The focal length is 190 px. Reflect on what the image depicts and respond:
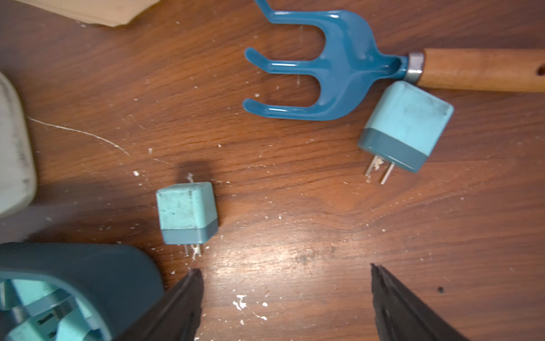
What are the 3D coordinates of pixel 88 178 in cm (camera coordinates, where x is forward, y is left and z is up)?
(20.5, 19.4, -0.7)

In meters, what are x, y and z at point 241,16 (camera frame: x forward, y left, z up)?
(0.152, 0.024, 0.113)

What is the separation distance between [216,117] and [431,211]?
0.634 ft

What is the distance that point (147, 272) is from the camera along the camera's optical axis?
0.189m

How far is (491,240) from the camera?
14.9 cm

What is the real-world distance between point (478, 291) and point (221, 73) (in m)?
0.276

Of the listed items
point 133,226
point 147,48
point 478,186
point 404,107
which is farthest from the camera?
point 133,226

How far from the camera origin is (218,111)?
16.8 centimetres

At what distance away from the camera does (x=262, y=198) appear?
0.175 m

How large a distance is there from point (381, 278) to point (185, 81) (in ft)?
0.618

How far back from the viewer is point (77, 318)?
7.76 inches

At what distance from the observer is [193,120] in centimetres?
17.3

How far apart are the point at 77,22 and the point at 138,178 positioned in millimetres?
137

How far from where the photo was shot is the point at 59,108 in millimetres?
195

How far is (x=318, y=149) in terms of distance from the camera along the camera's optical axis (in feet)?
0.521

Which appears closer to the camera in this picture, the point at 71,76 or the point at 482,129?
the point at 482,129

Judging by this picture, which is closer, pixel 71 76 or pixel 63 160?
pixel 71 76

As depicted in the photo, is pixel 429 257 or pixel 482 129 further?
pixel 429 257

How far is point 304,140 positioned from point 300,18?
8.4 centimetres

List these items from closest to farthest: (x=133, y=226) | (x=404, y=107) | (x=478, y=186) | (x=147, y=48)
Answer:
(x=404, y=107), (x=478, y=186), (x=147, y=48), (x=133, y=226)

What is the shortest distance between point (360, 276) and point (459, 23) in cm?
19.6

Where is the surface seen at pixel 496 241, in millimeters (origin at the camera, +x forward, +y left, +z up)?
(148, -179, -52)

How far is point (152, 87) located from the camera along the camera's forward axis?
0.570 feet
